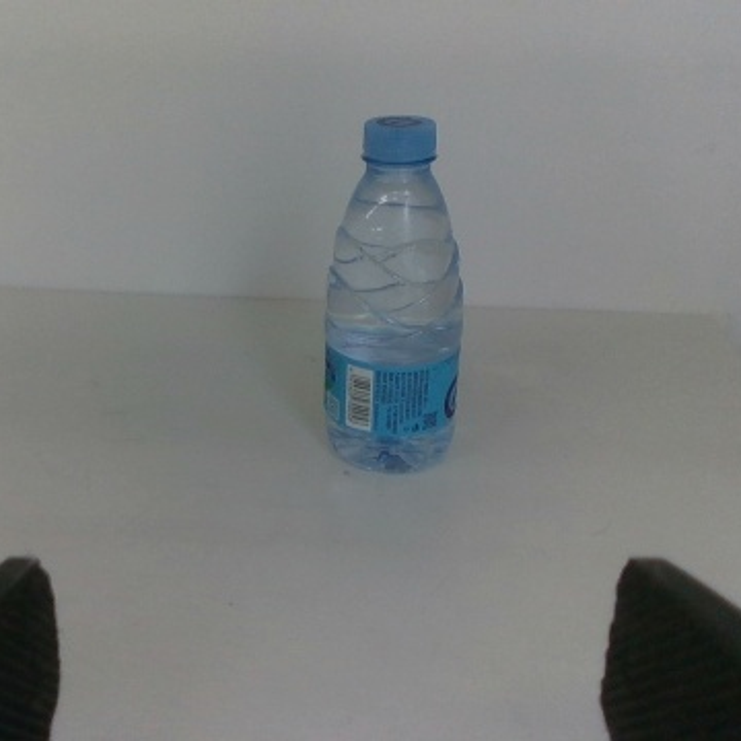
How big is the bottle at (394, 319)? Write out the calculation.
True span ≈ 16.5 cm
Opposite edges: (394, 116), (394, 472)
Span in pixels = 472 - 116 = 356 px
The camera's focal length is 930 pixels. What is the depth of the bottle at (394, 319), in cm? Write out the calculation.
Distance from the camera = focal length × true span / span in pixels = 930 × 16.5 / 356 = 43.1 cm
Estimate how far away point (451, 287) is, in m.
0.422
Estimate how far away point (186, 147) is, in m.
0.616
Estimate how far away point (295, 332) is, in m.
0.608
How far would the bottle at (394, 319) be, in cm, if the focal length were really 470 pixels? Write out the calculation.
Distance from the camera = focal length × true span / span in pixels = 470 × 16.5 / 356 = 21.8 cm
